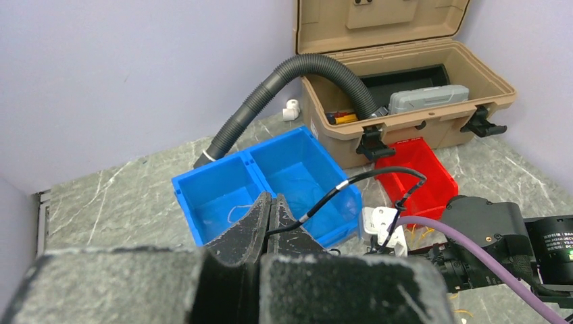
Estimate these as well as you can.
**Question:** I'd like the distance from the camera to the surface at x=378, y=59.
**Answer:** 72.4 centimeters

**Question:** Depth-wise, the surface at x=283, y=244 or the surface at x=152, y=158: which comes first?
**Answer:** The surface at x=283, y=244

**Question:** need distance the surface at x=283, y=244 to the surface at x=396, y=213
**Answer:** 27.5 centimeters

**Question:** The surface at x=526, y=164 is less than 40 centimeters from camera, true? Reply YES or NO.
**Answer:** NO

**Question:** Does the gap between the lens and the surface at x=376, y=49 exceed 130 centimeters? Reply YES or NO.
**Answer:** NO

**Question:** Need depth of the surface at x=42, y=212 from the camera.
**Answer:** 65.5 centimeters

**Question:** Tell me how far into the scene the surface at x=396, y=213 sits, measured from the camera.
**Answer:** 32.5 centimeters

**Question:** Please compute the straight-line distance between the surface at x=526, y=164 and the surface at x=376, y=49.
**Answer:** 47.8 centimeters

